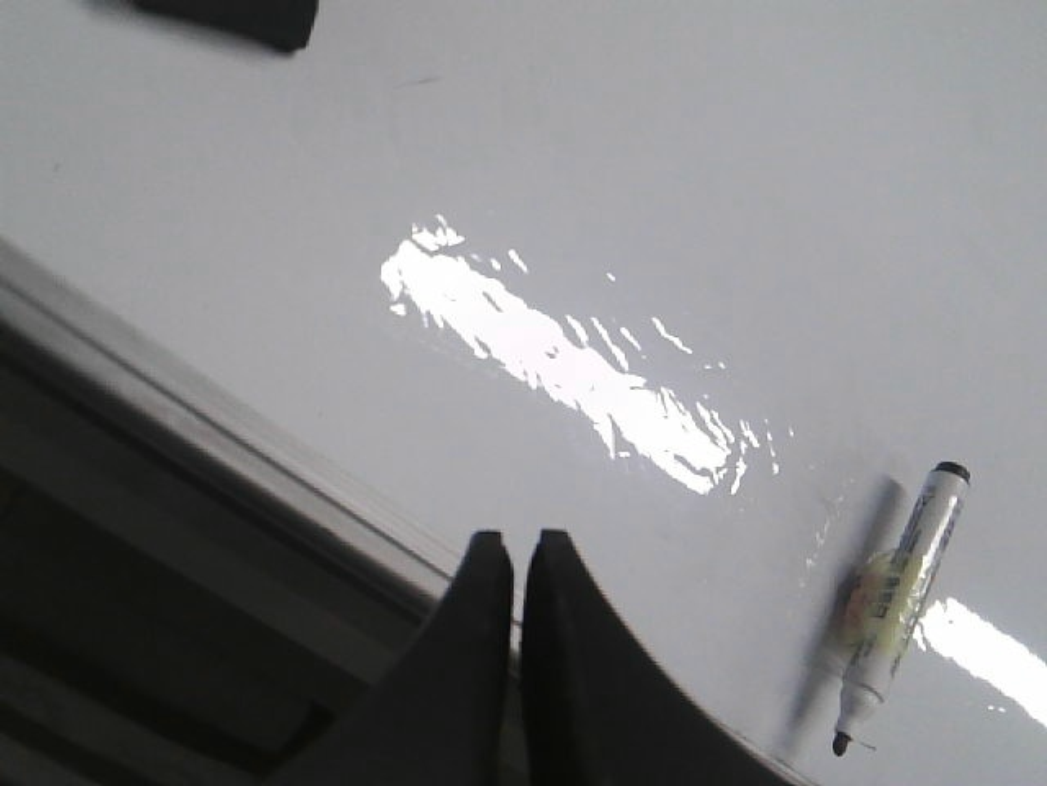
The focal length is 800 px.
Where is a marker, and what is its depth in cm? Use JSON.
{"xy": [895, 606], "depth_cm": 31.3}
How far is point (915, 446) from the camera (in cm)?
37.5
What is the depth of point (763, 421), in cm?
33.8
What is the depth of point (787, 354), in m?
0.349
